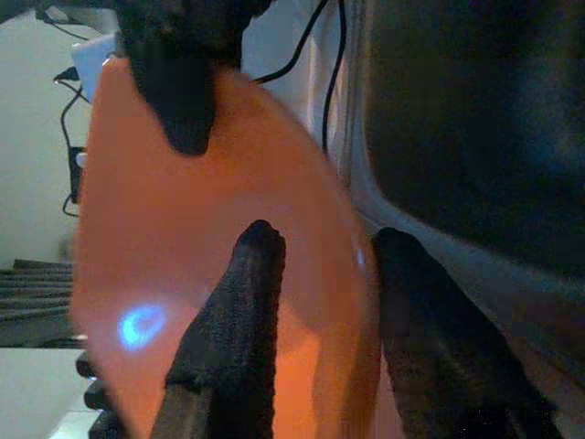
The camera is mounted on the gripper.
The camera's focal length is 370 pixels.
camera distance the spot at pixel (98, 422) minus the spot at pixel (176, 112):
50 centimetres
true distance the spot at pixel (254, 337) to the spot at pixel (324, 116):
39 centimetres
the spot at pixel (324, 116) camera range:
43 centimetres
